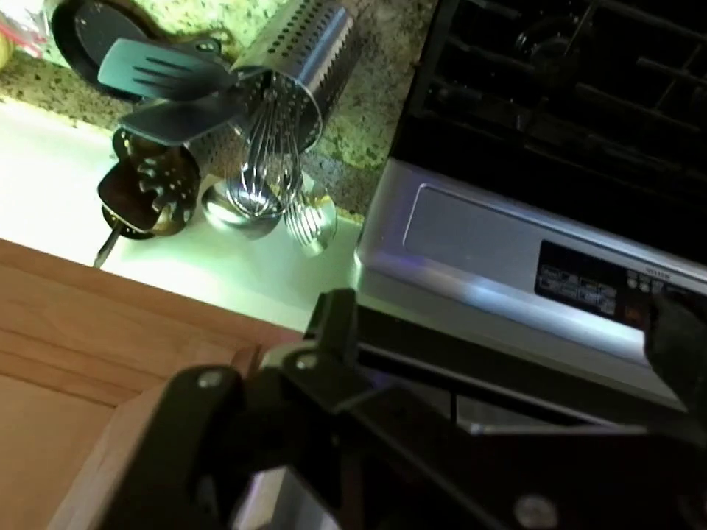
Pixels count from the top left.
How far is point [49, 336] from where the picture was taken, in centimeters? The camera is 30.4 centimetres from point [49, 336].
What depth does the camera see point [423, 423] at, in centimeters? Somewhere near 8.8 centimetres.
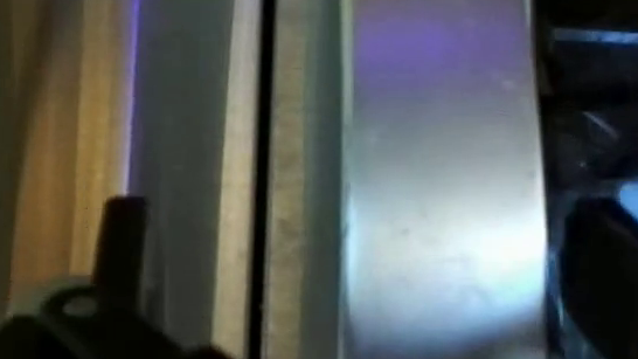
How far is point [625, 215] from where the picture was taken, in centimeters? The camera is 15.7 centimetres from point [625, 215].
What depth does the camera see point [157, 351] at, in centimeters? Somewhere near 10.2 centimetres.
